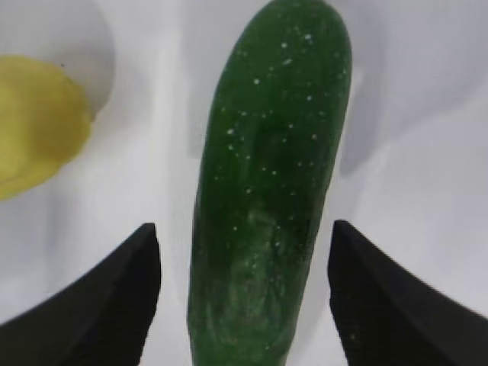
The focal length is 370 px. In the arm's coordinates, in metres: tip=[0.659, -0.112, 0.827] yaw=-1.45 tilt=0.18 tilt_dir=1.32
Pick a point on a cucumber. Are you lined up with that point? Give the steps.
Cucumber: at (267, 191)
Spot straight below the gripper: (242, 247)
Error right in the image ≈ 0.007 m
Error up in the image ≈ 0.020 m
Image right, in the arm's axes = (cos(yaw), sin(yaw)) = (cos(-1.45), sin(-1.45)) = (0.121, -0.993)
Image up, in the arm's axes = (-sin(yaw), cos(yaw)) = (0.993, 0.121)
Move = error right * image right + error up * image up = 0.007 * (0.121, -0.993) + 0.020 * (0.993, 0.121) = (0.021, -0.005) m
Target = tip + move = (0.659, -0.112) + (0.021, -0.005) = (0.680, -0.117) m
Distance to move = sqrt(0.021^2 + (-0.005)^2) = 0.022 m
Lined up (within 0.02 m)? 0.022 >= 0.02, so no
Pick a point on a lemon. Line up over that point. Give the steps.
Lemon: at (33, 125)
Spot straight below the gripper: (242, 247)
Error right in the image ≈ -0.066 m
Error up in the image ≈ 0.037 m
Image right, in the arm's axes = (cos(yaw), sin(yaw)) = (cos(-1.45), sin(-1.45)) = (0.121, -0.993)
Image up, in the arm's axes = (-sin(yaw), cos(yaw)) = (0.993, 0.121)
Move = error right * image right + error up * image up = -0.066 * (0.121, -0.993) + 0.037 * (0.993, 0.121) = (0.029, 0.070) m
Target = tip + move = (0.659, -0.112) + (0.029, 0.070) = (0.688, -0.042) m
Distance to move = sqrt(0.029^2 + 0.070^2) = 0.076 m
Lined up before moving (within 0.02 m)? 0.076 >= 0.02, so no
